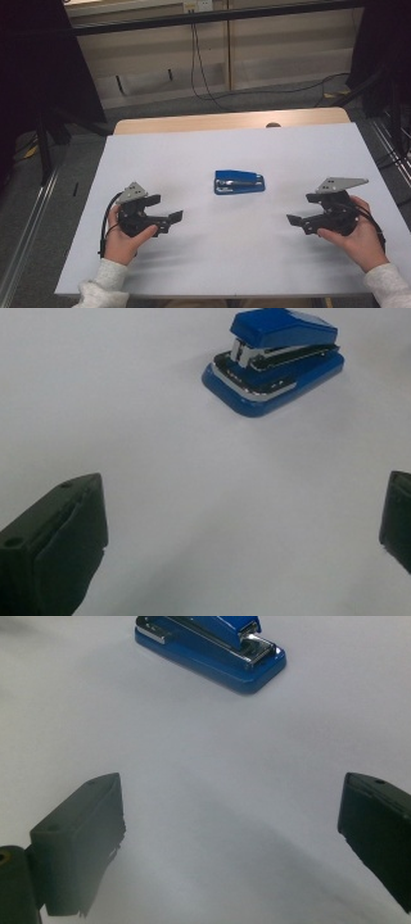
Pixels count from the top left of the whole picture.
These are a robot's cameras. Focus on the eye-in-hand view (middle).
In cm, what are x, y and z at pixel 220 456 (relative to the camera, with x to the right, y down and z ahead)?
(0.9, -0.3, 20.2)

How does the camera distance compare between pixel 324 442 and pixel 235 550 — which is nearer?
pixel 235 550

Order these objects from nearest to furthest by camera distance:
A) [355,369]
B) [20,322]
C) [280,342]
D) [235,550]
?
1. [235,550]
2. [280,342]
3. [20,322]
4. [355,369]

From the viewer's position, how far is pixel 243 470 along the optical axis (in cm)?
19.8

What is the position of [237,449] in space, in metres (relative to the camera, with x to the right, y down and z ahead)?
(0.020, -0.008, 0.208)

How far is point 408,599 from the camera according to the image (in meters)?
0.161

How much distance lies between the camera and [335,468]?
21.3 cm

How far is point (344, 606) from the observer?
0.501ft

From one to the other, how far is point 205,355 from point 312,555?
0.178m

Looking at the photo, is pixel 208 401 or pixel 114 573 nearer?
pixel 114 573

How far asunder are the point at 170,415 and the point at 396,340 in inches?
11.90

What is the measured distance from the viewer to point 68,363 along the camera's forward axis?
23.2 cm

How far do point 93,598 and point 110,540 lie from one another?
0.027 meters

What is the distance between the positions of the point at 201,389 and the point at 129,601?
15.4 centimetres

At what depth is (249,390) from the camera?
0.223 metres

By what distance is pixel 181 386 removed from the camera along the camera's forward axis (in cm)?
23.9

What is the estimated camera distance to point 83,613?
0.131 metres
